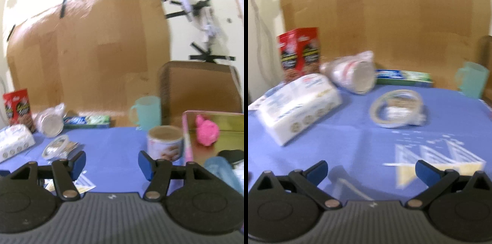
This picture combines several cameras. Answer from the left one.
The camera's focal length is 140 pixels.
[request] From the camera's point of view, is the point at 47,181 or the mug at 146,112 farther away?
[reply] It's the mug at 146,112.
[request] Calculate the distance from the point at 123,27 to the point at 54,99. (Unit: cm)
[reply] Around 42.3cm, point to point.
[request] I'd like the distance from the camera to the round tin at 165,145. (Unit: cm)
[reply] Maybe 27.1cm.
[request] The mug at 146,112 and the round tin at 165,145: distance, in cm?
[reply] roughly 18.0cm
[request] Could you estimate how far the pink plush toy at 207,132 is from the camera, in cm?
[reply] About 29.9cm.
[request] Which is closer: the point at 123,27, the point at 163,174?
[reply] The point at 163,174 is closer.
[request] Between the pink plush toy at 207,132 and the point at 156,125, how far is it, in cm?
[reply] Just about 18.2cm.
